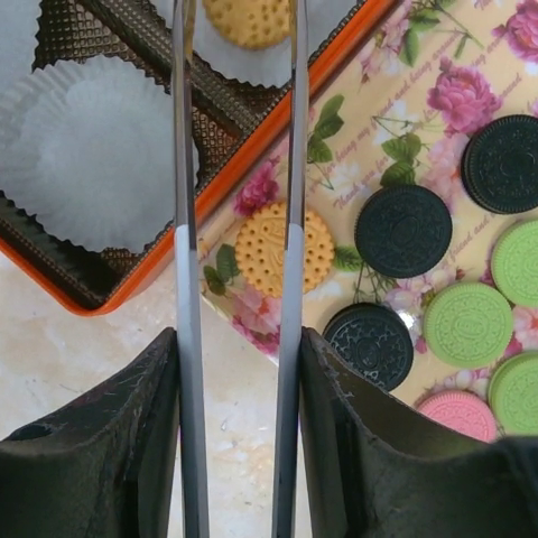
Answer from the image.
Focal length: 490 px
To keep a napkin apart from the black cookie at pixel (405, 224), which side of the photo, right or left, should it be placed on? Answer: left
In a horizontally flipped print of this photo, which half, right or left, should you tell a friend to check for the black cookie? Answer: left
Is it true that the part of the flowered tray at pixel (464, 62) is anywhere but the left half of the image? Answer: yes
